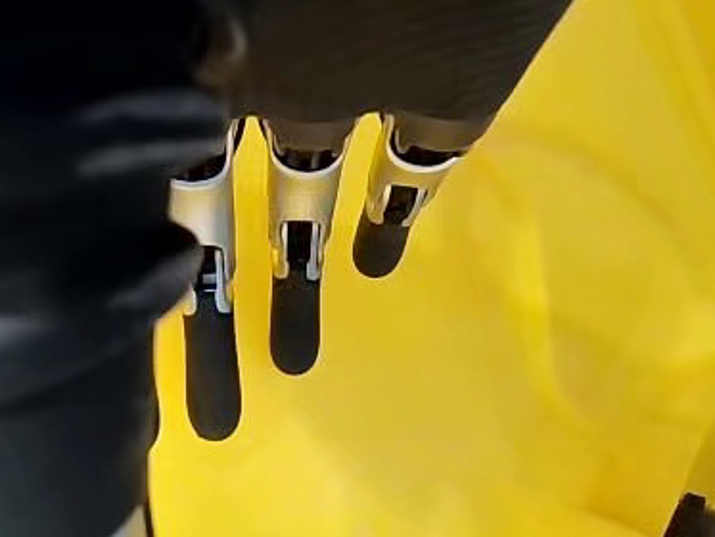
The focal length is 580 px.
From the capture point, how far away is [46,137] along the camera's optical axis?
4.3 cm

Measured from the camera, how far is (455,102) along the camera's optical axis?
0.090 meters

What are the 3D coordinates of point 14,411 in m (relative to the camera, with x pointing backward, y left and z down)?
(-0.047, 0.031, 0.013)

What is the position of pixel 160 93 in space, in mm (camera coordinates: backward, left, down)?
(-51, 18, -16)

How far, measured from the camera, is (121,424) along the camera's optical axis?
57 millimetres

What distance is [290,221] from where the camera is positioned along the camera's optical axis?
5.58 inches

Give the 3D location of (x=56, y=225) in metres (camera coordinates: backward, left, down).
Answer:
(-0.046, 0.026, -0.004)

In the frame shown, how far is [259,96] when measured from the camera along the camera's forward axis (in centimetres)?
8.1

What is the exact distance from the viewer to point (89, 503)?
0.055 m

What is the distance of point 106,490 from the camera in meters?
0.057

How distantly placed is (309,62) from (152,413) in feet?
0.151

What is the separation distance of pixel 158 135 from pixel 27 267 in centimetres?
1.7

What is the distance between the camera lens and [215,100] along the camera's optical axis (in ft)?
0.194

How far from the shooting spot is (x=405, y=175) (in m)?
0.131
